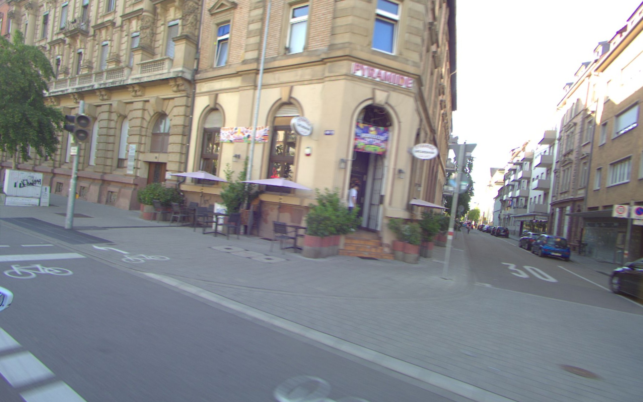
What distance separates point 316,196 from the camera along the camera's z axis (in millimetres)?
11179

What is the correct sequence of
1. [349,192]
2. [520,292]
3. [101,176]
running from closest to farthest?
[520,292] < [349,192] < [101,176]

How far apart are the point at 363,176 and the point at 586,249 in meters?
22.3

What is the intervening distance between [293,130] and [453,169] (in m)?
31.3

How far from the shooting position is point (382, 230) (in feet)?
38.0

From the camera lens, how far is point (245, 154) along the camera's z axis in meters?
13.1

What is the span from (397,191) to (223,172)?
7.20m

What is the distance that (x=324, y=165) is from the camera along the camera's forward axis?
36.4 ft

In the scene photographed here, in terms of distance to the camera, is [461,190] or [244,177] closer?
[461,190]

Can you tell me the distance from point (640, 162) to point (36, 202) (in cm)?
3141

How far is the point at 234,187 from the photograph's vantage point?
12332 millimetres

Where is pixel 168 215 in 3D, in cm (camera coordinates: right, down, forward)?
(-665, 25, 1419)

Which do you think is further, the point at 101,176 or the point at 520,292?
the point at 101,176

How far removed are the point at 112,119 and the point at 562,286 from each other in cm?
2258

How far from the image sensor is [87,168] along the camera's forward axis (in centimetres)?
2040

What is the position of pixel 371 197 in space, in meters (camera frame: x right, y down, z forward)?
(1.83, -0.45, 12.47)

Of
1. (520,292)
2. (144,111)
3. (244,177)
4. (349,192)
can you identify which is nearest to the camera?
(520,292)

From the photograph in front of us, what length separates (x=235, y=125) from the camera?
534 inches

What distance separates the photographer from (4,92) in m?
15.0

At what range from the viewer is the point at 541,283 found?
10.9 meters

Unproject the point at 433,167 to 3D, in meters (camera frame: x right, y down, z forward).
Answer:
(7.49, -2.78, 22.42)

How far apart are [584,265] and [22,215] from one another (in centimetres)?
2698

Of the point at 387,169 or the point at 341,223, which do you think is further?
the point at 387,169
